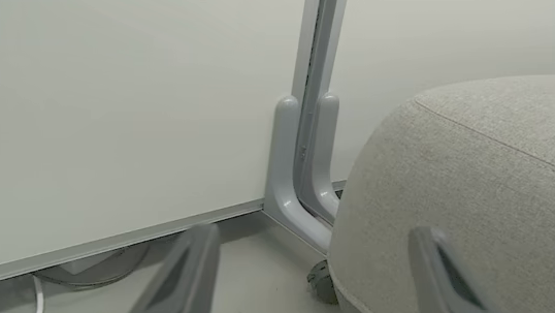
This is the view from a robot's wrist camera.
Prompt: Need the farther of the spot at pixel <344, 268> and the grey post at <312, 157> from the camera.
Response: grey post at <312, 157>

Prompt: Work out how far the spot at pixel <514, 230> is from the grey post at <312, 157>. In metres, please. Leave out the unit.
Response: 0.449

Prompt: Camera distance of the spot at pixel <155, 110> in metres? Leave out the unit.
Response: 0.610

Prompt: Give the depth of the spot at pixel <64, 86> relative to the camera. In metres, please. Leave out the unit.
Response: 0.539

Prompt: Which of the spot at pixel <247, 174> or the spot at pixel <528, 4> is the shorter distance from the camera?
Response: spot at pixel <247, 174>

